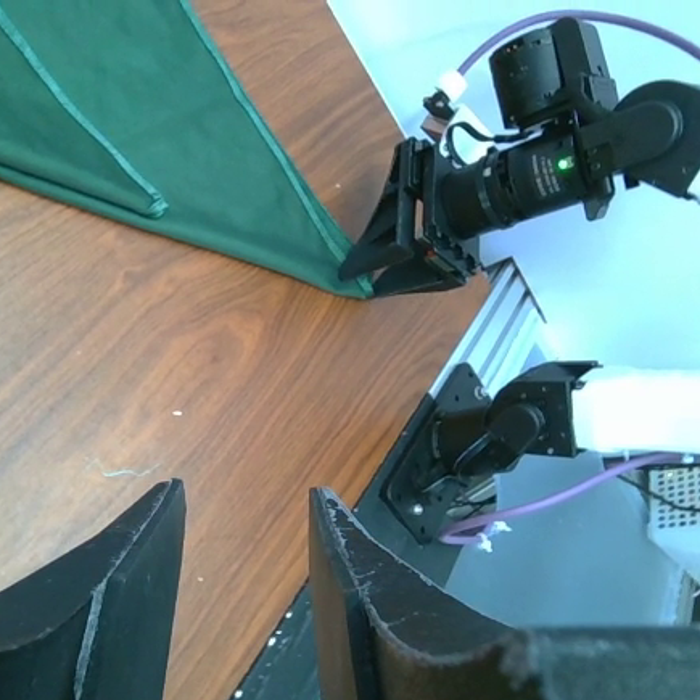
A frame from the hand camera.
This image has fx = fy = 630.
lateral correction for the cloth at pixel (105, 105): left
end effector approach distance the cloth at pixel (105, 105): 0.360 m
